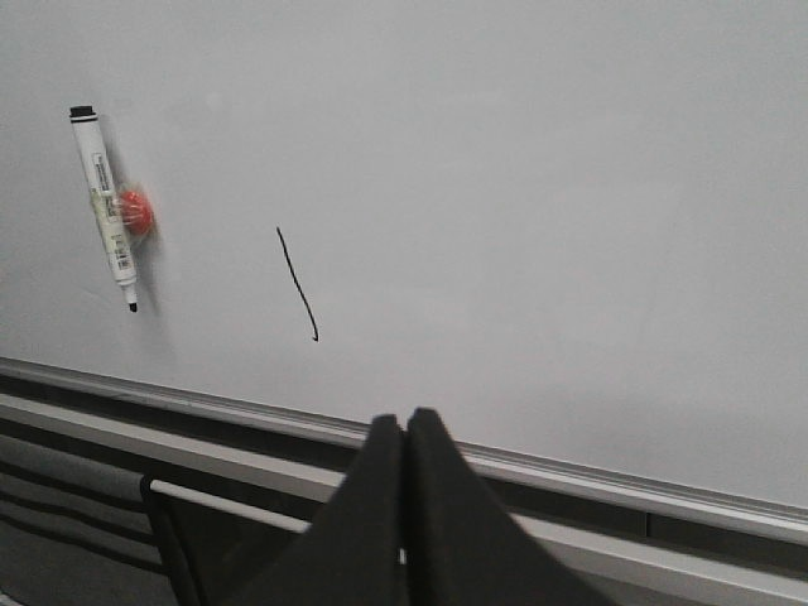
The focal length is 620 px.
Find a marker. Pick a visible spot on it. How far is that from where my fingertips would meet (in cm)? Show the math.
Where the fingertips would meet: at (412, 457), depth ≈ 11.7 cm
Marker: at (105, 202), depth ≈ 39.8 cm
Ahead = object depth - fingertip depth = 39.8 - 11.7 = 28.1 cm
Right of the fingertips ≈ -19.5 cm
Down from the fingertips ≈ -8.8 cm
Distance = √(ahead² + right² + down²) = √(28.1² + (-19.5)² + (-8.8)²) = 35.3 cm
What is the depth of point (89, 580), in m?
0.696
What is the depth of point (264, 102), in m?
0.343
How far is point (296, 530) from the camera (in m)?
0.493
